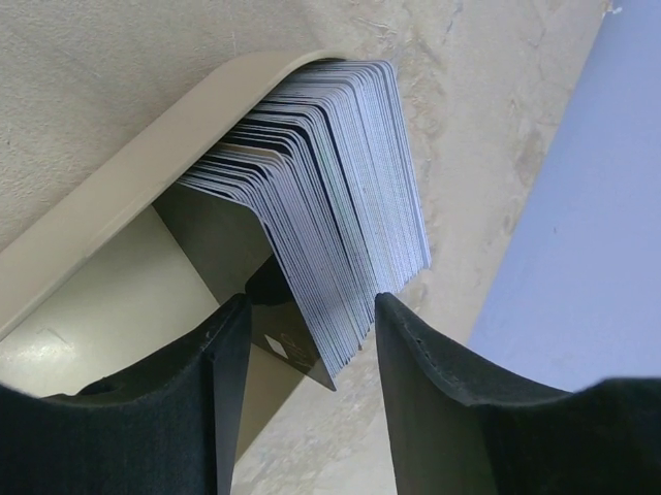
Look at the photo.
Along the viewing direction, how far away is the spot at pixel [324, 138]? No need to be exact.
5in
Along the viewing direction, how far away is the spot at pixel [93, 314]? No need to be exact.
6in
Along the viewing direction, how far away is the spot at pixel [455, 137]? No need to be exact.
11in
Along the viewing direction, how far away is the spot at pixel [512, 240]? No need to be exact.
16in
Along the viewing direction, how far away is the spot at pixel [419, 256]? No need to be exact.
7in
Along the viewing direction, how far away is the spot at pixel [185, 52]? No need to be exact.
6in
